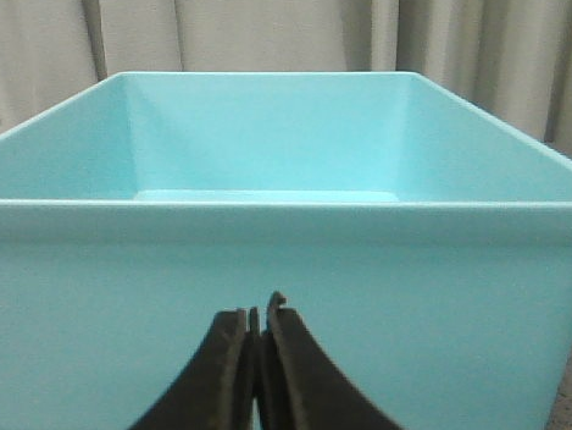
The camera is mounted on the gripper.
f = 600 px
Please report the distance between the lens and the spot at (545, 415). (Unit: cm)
22.7 centimetres.

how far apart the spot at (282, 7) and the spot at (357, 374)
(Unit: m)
0.496 metres.

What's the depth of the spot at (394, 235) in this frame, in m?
0.191 metres.

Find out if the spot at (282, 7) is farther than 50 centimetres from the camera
Yes.

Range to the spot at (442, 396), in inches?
8.7 inches.

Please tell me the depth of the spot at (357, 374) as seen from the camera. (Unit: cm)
21.5 centimetres.

